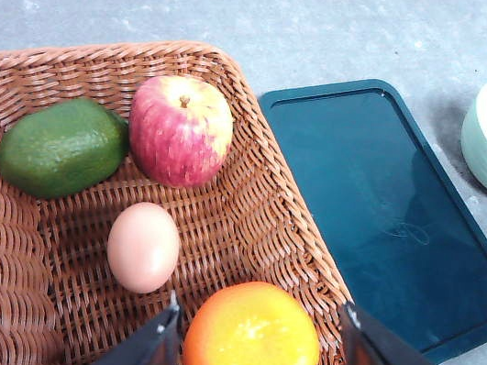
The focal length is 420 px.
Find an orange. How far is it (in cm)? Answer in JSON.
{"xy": [249, 360], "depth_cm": 22.0}
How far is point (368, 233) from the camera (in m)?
0.359
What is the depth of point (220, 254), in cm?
31.0
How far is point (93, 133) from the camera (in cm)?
26.6
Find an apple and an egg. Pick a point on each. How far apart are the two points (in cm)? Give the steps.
Apple: pixel (181, 119), depth ≈ 26.4 cm
Egg: pixel (144, 237), depth ≈ 25.4 cm
Difference across the image ≈ 7.7 cm
Depth difference = 26.4 − 25.4 = 1.0 cm
Straight-line distance = √(difference across the image² + depth difference²) = √(7.7² + 1.0²) = 7.8 cm
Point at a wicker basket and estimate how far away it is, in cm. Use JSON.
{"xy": [46, 307], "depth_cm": 25.1}
